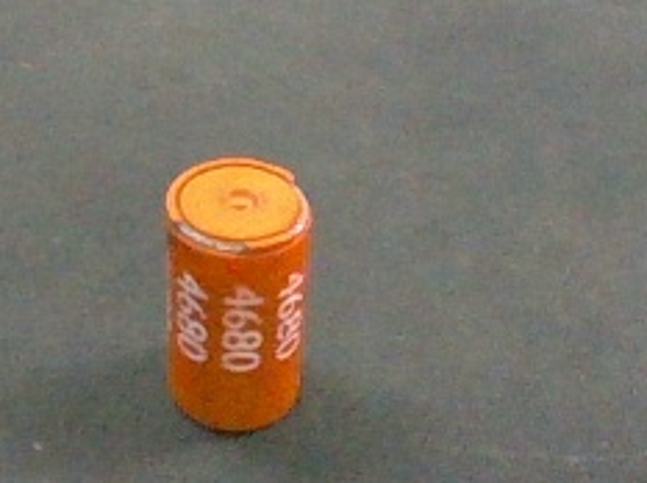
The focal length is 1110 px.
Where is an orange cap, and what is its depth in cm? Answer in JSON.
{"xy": [237, 295], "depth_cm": 33.6}
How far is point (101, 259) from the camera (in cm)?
44.5
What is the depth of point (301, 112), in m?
0.548
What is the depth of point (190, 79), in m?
0.578
